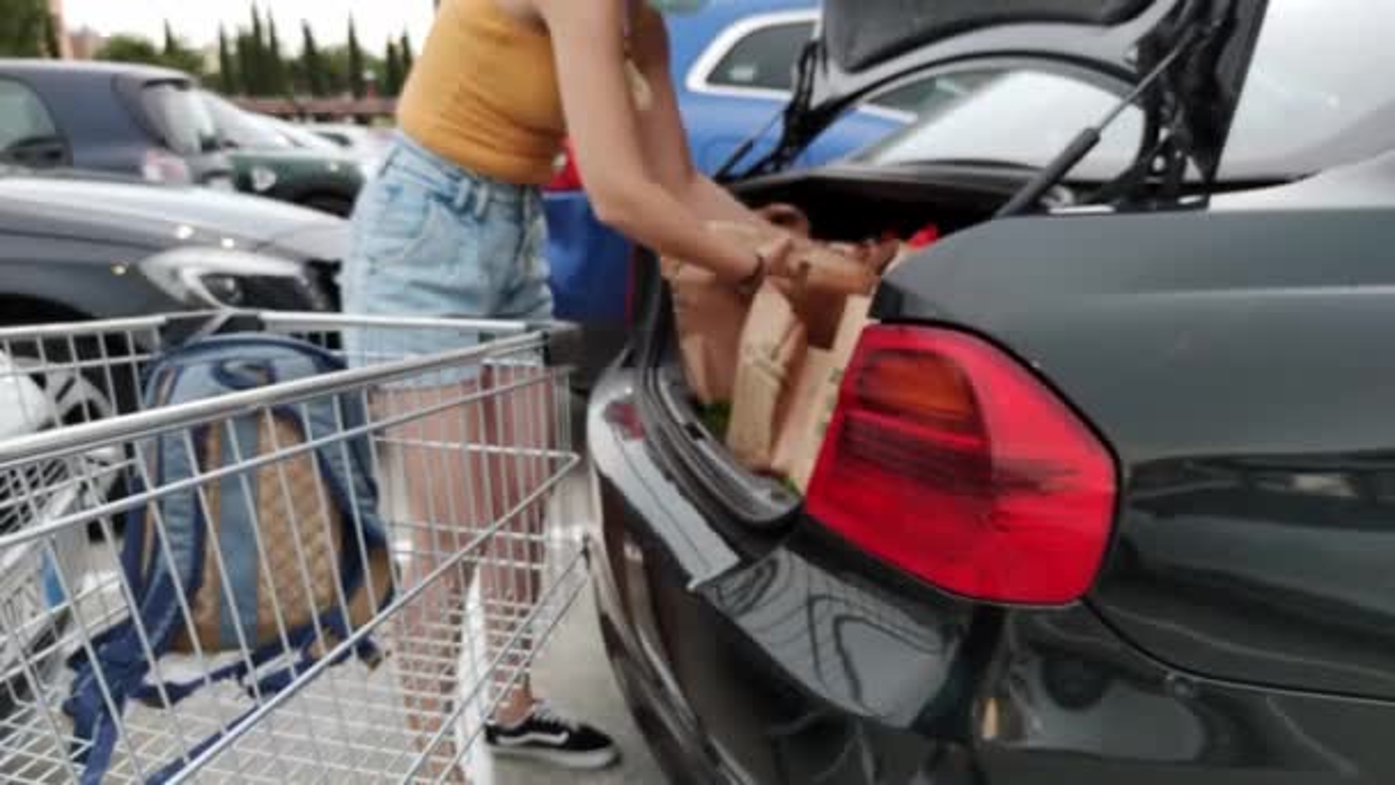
1. Which is nearer in depth, the denim shorts or the spot at (813,627)?
spot at (813,627)
2. How far away does the car tail light lens at (964,471) sit from the point where this was shot? (Unit: feet) Leave out the unit.
5.1
3. Could you tell me how far apart the denim shorts at (441,253) and the brown paper bag in trunk at (817,398) really are? (Unit: feet) Leave out the unit.
2.1
4. Estimate, in the real 3D scene, the distance from the black sneaker at (551,740) to the car tail light lens at (964,471). (Unit: feet) Leave out the unit.
4.3
5. Out of the brown paper bag in trunk at (817,398) and the black sneaker at (551,740), which one is the farther away?
black sneaker
